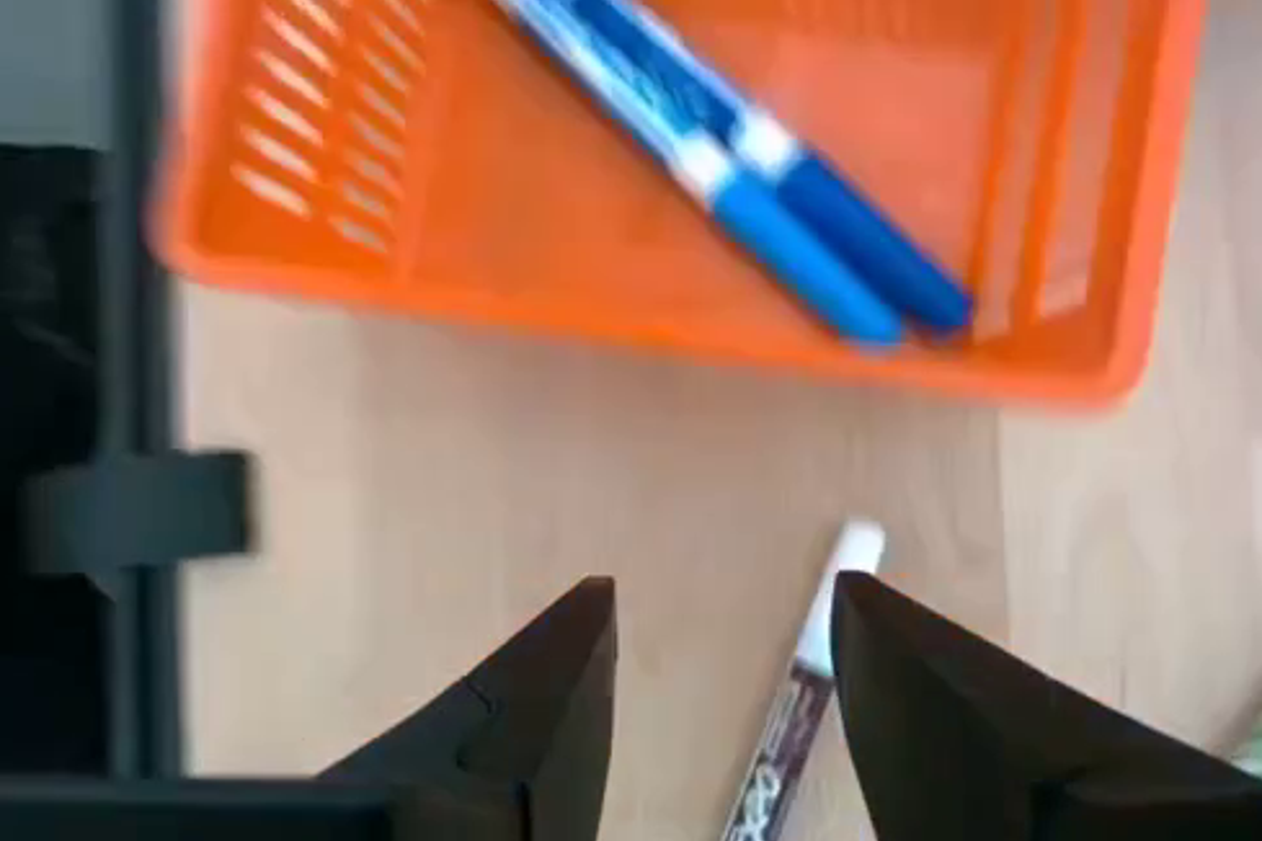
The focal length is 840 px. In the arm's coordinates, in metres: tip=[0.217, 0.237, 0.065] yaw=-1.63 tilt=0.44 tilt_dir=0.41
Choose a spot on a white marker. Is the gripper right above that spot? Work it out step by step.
White marker: at (785, 754)
Spot straight below the gripper: (752, 561)
Offset right in the image: about 0.007 m
Offset up in the image: about -0.039 m
Image right, in the arm's axes = (cos(yaw), sin(yaw)) = (cos(-1.63), sin(-1.63)) = (-0.059, -0.998)
Image up, in the arm's axes = (-sin(yaw), cos(yaw)) = (0.998, -0.059)
Move = offset right * image right + offset up * image up = 0.007 * (-0.059, -0.998) + (-0.039) * (0.998, -0.059) = (-0.039, -0.005) m
Target = tip + move = (0.217, 0.237) + (-0.039, -0.005) = (0.178, 0.232) m
Distance to move = sqrt((-0.039)^2 + (-0.005)^2) = 0.039 m
Lined up (within 0.02 m)? 0.039 >= 0.02, so no
